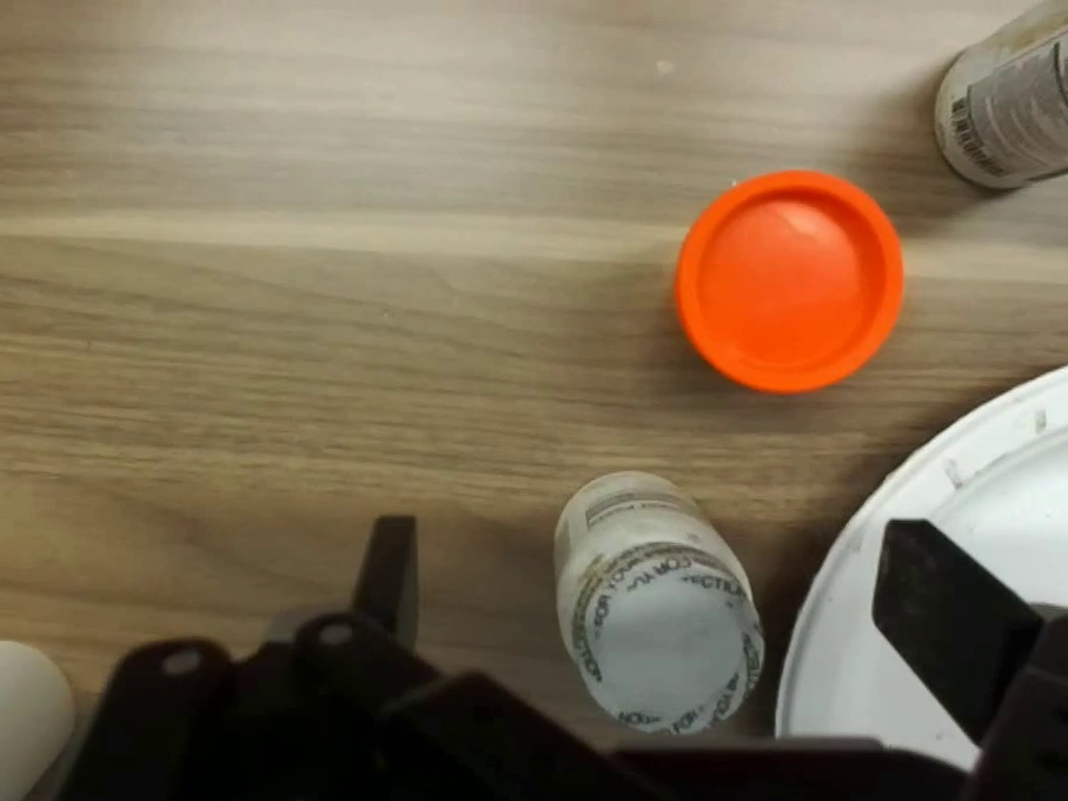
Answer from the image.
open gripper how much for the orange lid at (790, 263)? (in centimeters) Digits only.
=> 5.1
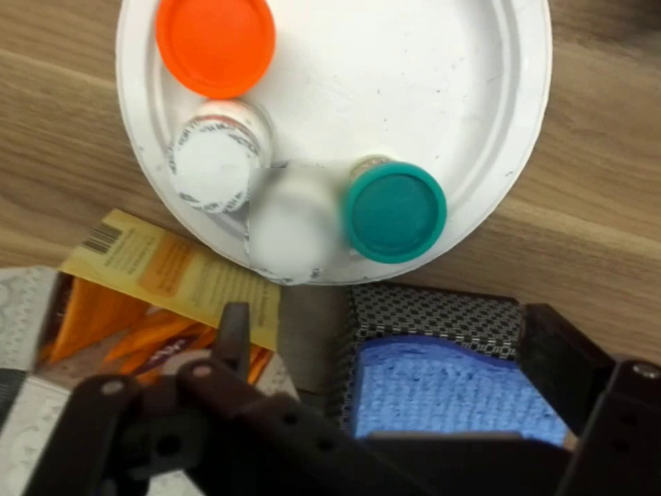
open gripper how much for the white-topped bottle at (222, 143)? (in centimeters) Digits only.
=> 3.5
